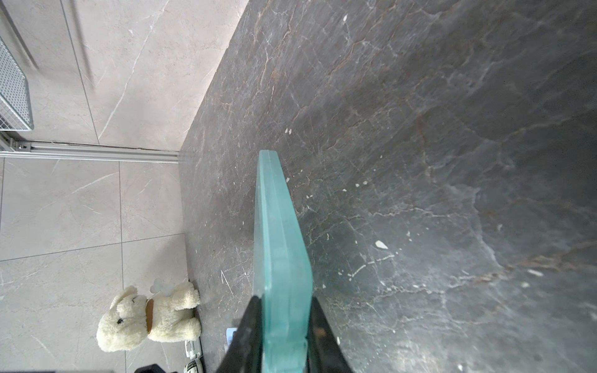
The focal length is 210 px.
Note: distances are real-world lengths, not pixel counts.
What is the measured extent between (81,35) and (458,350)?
0.596 meters

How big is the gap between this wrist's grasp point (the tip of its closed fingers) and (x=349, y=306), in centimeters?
11.6

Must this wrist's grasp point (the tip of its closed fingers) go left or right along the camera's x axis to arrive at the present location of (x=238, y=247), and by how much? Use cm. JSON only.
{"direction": "left", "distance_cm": 8.7}

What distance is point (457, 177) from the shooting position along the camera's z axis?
0.122 metres

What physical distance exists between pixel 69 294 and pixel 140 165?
0.399 metres

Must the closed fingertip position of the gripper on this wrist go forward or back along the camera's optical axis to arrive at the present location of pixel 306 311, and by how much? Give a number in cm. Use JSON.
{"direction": "back", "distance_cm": 1.7}

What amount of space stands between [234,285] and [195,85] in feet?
1.391

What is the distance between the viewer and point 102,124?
1.887 feet

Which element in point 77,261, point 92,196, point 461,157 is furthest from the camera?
point 92,196

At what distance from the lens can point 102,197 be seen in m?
0.672

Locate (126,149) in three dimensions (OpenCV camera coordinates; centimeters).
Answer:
(-55.2, -11.9, 71.6)

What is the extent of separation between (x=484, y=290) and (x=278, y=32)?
0.292 meters

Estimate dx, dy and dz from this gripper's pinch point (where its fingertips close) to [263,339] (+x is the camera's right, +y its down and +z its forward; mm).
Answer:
(-10, 6, -13)

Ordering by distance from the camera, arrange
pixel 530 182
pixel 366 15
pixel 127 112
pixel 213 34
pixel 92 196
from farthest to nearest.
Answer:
pixel 92 196, pixel 127 112, pixel 213 34, pixel 366 15, pixel 530 182

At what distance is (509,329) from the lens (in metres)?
0.108

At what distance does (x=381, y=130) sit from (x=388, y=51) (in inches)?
2.07

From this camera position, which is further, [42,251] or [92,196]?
[92,196]

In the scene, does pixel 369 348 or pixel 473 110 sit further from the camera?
pixel 369 348

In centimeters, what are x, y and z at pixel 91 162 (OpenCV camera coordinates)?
(-63.6, -7.3, 67.6)

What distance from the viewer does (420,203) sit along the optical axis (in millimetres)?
139

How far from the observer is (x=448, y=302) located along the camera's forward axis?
0.420 feet

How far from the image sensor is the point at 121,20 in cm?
33.7

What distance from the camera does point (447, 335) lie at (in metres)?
0.129

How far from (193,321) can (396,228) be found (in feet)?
2.068

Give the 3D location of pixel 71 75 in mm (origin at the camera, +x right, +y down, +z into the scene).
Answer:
(-429, -207, 415)

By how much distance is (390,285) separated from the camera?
156 millimetres

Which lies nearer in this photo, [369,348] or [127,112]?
[369,348]
